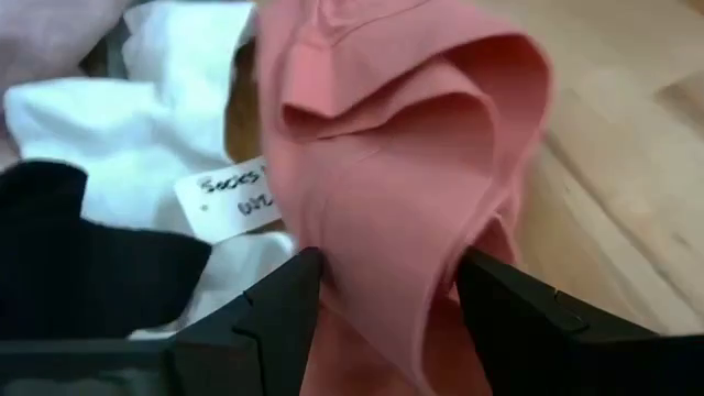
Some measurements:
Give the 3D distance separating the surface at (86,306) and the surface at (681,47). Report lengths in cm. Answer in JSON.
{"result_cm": 26.5}
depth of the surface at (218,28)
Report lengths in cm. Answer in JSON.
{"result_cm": 18.4}
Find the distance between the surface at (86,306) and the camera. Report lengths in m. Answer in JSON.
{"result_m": 0.131}
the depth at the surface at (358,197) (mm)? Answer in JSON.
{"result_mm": 109}
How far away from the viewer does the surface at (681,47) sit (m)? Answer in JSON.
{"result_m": 0.153}
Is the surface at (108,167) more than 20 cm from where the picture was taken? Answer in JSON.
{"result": false}
